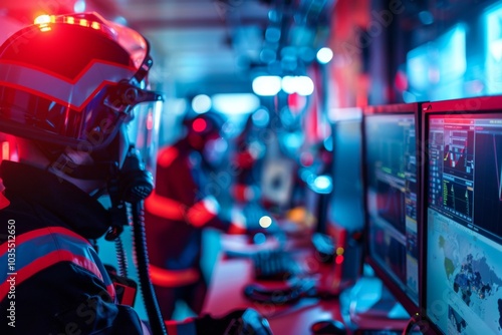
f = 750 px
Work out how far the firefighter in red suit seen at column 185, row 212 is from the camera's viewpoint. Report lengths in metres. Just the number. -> 3.22
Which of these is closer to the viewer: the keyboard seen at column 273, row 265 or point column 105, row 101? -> point column 105, row 101
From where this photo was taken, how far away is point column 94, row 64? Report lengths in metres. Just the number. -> 1.67
